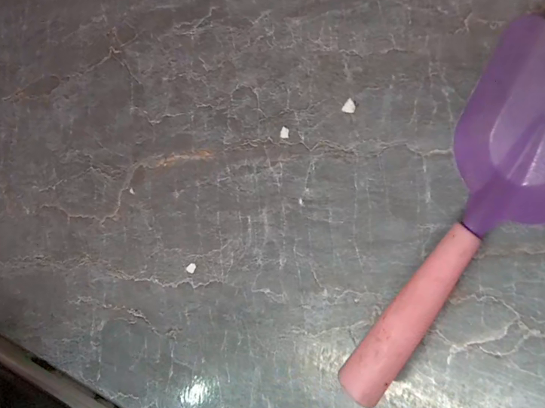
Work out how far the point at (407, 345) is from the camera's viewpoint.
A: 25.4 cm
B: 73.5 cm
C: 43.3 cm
A
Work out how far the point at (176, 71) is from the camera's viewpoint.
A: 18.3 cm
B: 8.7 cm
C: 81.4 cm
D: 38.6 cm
D
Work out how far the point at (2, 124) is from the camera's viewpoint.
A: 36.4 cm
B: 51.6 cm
B
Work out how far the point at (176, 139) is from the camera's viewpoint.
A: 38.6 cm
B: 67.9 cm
A
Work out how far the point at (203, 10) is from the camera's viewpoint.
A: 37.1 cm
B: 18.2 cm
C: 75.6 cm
A
